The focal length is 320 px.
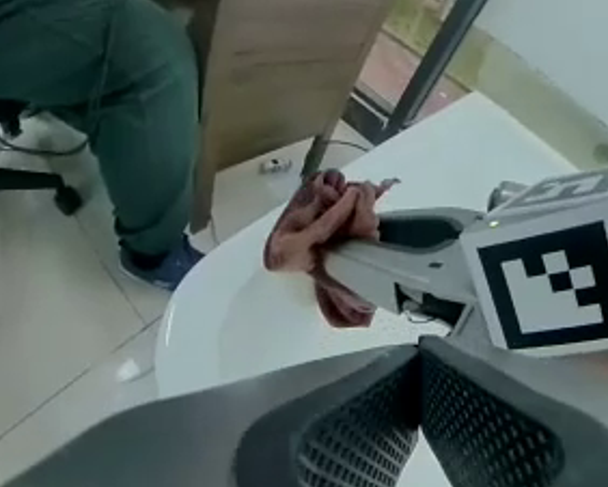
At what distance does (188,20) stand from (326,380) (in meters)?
0.578

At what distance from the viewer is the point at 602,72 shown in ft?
1.966

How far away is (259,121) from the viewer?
66.4 cm

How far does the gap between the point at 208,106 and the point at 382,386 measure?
0.561 metres

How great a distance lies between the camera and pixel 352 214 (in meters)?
0.225

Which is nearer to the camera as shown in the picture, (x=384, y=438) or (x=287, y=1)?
(x=384, y=438)

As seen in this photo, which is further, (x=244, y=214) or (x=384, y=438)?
(x=244, y=214)

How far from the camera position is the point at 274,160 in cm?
102.0

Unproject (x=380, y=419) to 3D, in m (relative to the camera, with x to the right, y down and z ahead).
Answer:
(0.019, 0.052, 0.090)

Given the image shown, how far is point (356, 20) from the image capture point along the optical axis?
581 mm

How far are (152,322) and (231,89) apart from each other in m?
0.516

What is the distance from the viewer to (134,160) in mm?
503

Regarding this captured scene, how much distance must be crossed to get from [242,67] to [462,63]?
0.801 metres

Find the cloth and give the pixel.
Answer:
[313,231]

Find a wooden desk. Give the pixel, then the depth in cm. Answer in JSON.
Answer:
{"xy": [281, 5], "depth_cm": 45.1}

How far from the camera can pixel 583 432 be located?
1.85 inches

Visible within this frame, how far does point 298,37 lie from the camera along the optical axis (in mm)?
534

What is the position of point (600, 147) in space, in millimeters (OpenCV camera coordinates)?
(924, -286, 717)

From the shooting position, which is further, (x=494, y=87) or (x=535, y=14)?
(x=494, y=87)
